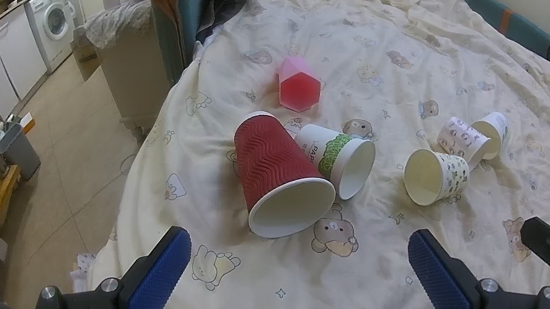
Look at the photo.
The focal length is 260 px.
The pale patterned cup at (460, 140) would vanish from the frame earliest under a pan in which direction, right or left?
left
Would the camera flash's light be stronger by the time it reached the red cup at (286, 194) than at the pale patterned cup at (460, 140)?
yes
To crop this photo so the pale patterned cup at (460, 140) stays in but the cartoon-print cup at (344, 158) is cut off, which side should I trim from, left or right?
left
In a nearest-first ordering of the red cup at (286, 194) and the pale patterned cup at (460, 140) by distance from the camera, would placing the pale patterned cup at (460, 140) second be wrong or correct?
correct
